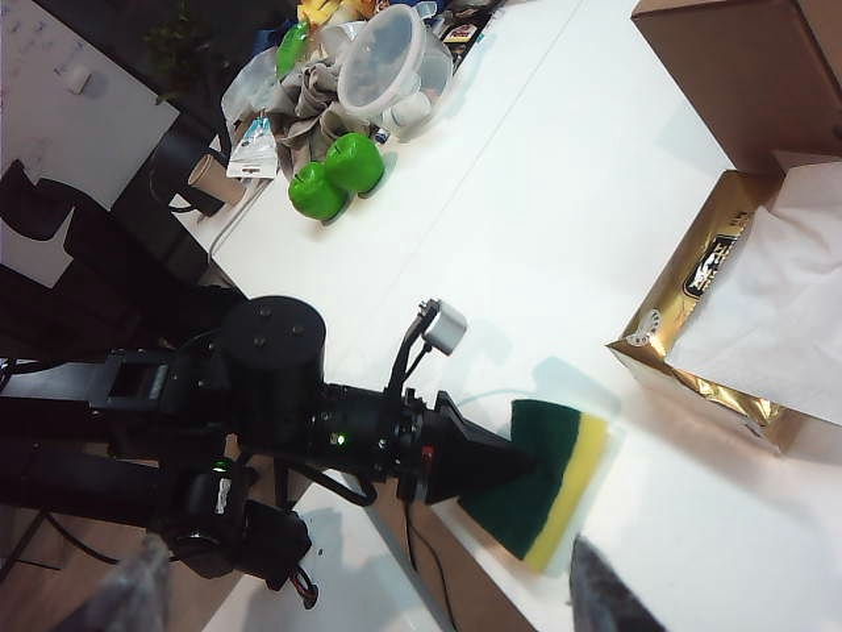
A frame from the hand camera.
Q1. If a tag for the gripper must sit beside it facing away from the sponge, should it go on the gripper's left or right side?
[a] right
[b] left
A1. b

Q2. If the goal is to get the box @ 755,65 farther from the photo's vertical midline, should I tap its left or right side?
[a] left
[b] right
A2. a

